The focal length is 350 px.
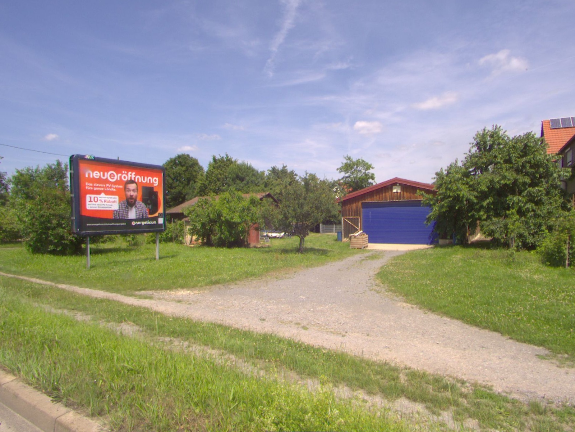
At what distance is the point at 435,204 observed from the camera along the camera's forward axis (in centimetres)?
2150

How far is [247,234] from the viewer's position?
865 inches

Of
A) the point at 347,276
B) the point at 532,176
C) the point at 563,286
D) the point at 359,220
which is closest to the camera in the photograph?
the point at 563,286

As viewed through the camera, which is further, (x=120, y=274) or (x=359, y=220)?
(x=359, y=220)

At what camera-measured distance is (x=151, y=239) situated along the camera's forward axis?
2593 centimetres

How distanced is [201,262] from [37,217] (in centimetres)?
985

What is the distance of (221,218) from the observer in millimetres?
20393

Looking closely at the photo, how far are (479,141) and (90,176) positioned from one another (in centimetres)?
2028

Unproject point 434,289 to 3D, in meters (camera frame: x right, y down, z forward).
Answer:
(3.68, 1.77, 8.61)

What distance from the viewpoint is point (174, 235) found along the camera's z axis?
2565 cm

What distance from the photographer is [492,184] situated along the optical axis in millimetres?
18622

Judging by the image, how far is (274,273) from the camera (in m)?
13.3

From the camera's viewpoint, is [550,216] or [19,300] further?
[550,216]

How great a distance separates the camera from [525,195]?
18339mm

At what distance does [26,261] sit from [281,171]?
51380 mm

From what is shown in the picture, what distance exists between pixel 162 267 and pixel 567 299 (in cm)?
1242

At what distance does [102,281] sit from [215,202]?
1032 cm

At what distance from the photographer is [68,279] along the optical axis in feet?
38.0

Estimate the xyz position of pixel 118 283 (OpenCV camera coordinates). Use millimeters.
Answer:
(-4994, 1939, 10672)

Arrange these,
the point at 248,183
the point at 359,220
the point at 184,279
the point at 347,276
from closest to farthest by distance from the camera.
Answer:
the point at 184,279
the point at 347,276
the point at 359,220
the point at 248,183

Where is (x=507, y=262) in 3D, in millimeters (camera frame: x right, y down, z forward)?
(8108, 1663, 12612)

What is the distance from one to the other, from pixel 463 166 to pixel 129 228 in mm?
18076

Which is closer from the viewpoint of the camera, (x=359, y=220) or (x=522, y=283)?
(x=522, y=283)
